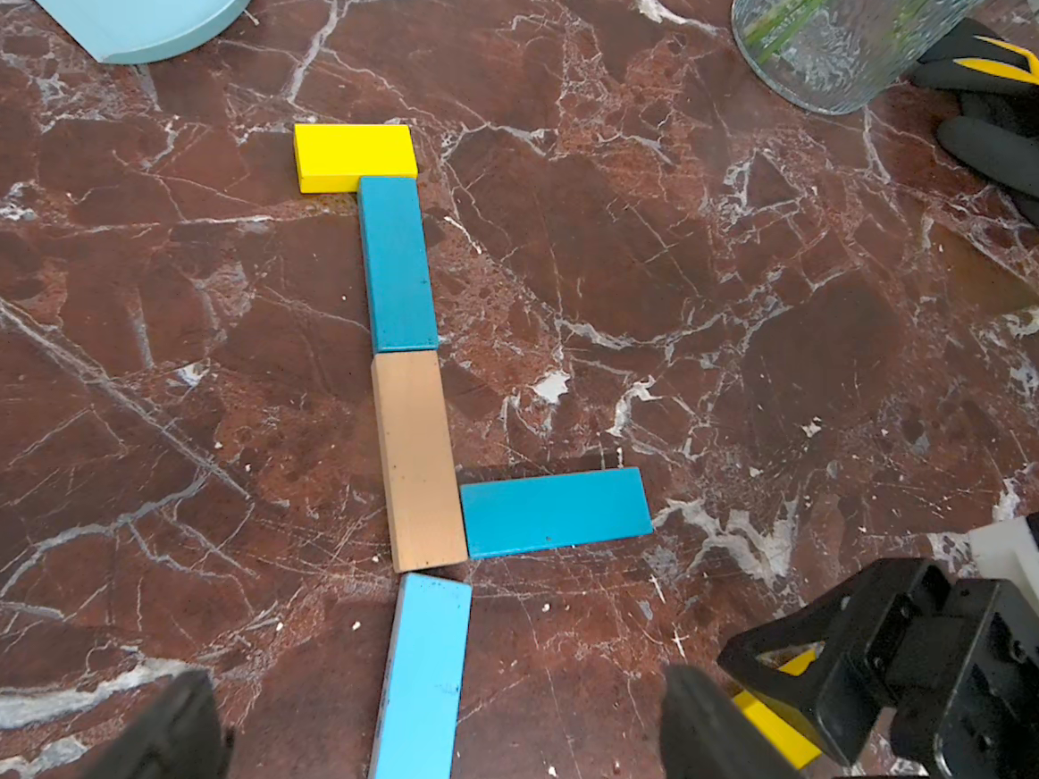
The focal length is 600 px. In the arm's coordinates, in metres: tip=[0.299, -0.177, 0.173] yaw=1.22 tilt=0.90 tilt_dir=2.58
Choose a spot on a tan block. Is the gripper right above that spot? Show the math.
Tan block: at (426, 523)
Where the gripper would land: (330, 660)
Offset right in the image: about 0.035 m
Offset up in the image: about 0.049 m
Image right, in the arm's axes = (cos(yaw), sin(yaw)) = (cos(1.22), sin(1.22)) = (0.344, 0.939)
Image up, in the arm's axes = (-sin(yaw), cos(yaw)) = (-0.939, 0.344)
Move = offset right * image right + offset up * image up = 0.035 * (0.344, 0.939) + 0.049 * (-0.939, 0.344) = (-0.034, 0.050) m
Target = tip + move = (0.299, -0.177) + (-0.034, 0.050) = (0.265, -0.127) m
Distance to move = sqrt((-0.034)^2 + 0.050^2) = 0.060 m
Lined up (within 0.02 m)? 0.060 >= 0.02, so no
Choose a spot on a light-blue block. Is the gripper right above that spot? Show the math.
Light-blue block: at (426, 654)
Where the gripper would land: (330, 660)
Offset right in the image: about 0.037 m
Offset up in the image: about 0.002 m
Image right, in the arm's axes = (cos(yaw), sin(yaw)) = (cos(1.22), sin(1.22)) = (0.344, 0.939)
Image up, in the arm's axes = (-sin(yaw), cos(yaw)) = (-0.939, 0.344)
Move = offset right * image right + offset up * image up = 0.037 * (0.344, 0.939) + 0.002 * (-0.939, 0.344) = (0.011, 0.035) m
Target = tip + move = (0.299, -0.177) + (0.011, 0.035) = (0.310, -0.142) m
Distance to move = sqrt(0.011^2 + 0.035^2) = 0.037 m
Lined up (within 0.02 m)? 0.037 >= 0.02, so no
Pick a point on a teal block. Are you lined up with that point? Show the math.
Teal block: at (390, 214)
Where the gripper would land: (330, 660)
Offset right in the image: about 0.016 m
Offset up in the image: about 0.190 m
Image right, in the arm's axes = (cos(yaw), sin(yaw)) = (cos(1.22), sin(1.22)) = (0.344, 0.939)
Image up, in the arm's axes = (-sin(yaw), cos(yaw)) = (-0.939, 0.344)
Move = offset right * image right + offset up * image up = 0.016 * (0.344, 0.939) + 0.190 * (-0.939, 0.344) = (-0.173, 0.080) m
Target = tip + move = (0.299, -0.177) + (-0.173, 0.080) = (0.126, -0.097) m
Distance to move = sqrt((-0.173)^2 + 0.080^2) = 0.191 m
Lined up (within 0.02 m)? 0.191 >= 0.02, so no
